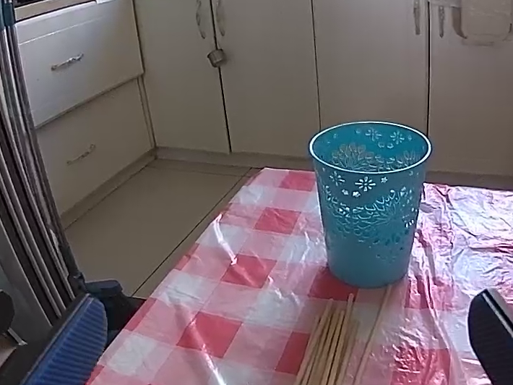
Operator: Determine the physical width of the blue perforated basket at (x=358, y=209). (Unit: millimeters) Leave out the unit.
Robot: 107
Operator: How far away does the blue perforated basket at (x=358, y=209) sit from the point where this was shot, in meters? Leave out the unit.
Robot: 0.441
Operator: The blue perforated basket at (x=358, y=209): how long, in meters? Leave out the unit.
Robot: 0.192
